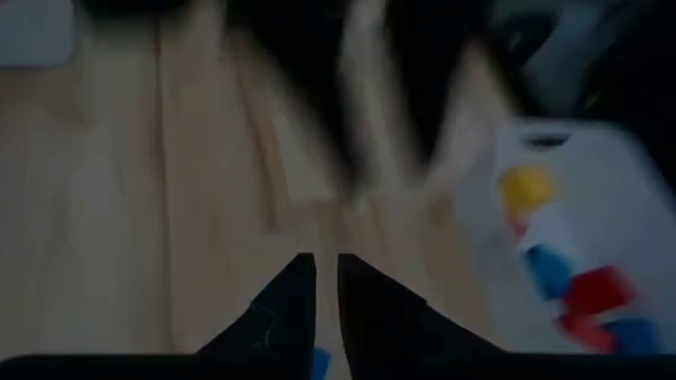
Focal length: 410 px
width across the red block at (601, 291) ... 0.033 m
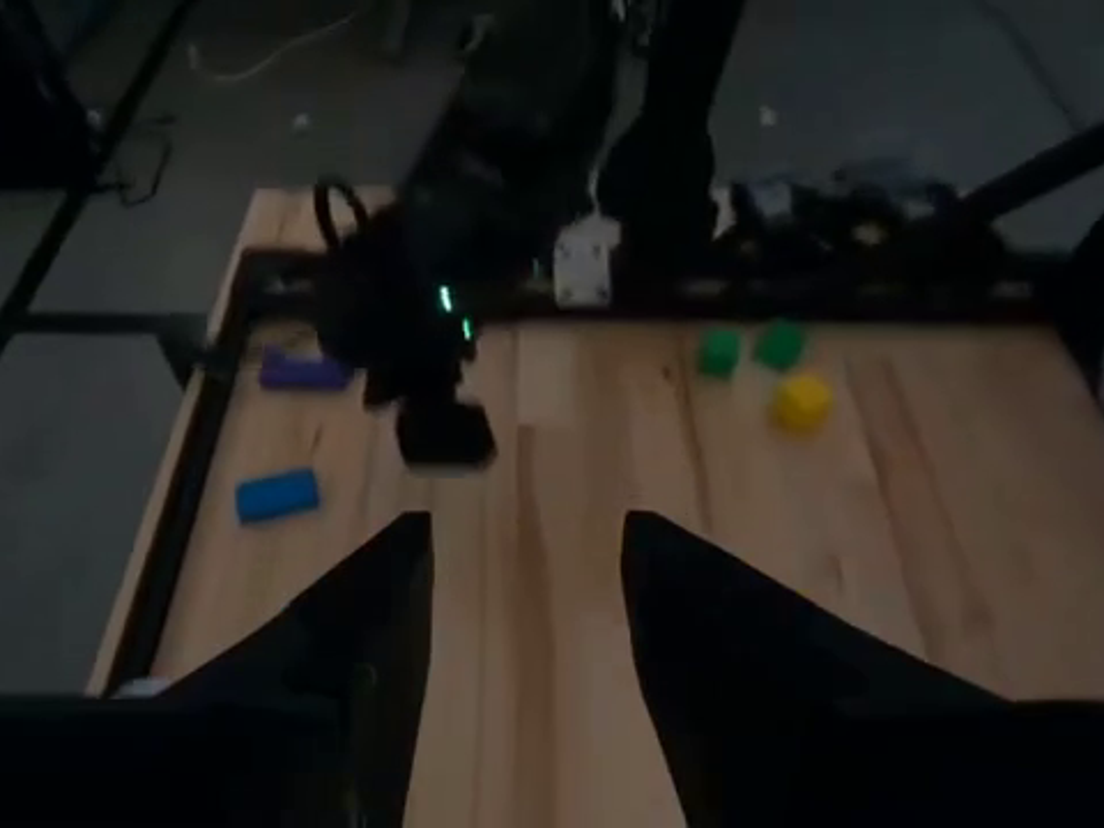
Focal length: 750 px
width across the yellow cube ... 0.041 m
